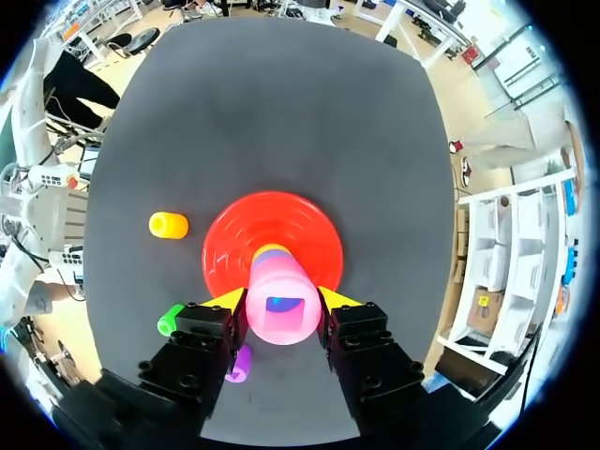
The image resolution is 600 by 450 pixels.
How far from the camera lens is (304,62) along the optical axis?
10.51 inches

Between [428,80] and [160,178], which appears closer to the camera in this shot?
[160,178]

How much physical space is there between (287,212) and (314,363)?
0.22 meters

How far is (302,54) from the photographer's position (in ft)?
0.88

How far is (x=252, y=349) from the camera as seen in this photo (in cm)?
22.9

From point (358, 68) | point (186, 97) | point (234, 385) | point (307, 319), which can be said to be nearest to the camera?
point (307, 319)

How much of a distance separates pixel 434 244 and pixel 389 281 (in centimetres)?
10.5

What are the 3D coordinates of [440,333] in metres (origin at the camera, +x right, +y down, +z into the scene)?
(0.291, 0.220, 0.249)

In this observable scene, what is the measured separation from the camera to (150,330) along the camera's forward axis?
217mm

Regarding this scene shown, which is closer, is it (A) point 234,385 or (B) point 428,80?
(A) point 234,385

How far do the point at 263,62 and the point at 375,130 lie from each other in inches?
8.74

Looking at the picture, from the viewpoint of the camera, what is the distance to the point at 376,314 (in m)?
0.08

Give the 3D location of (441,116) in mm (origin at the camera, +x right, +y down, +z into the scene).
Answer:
(319, -216, 282)

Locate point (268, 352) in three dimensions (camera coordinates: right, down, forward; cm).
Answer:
(-2.8, 18.5, 23.0)

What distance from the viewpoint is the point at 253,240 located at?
21.8 cm

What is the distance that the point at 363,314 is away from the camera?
77 mm

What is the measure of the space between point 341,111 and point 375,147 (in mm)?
76

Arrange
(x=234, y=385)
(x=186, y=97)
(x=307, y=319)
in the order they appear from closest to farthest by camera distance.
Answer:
(x=307, y=319) → (x=234, y=385) → (x=186, y=97)

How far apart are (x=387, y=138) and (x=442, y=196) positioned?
0.464ft

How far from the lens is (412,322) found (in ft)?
0.81

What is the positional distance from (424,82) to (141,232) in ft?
2.02

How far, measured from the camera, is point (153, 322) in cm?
21.9

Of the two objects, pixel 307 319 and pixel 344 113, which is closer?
pixel 307 319
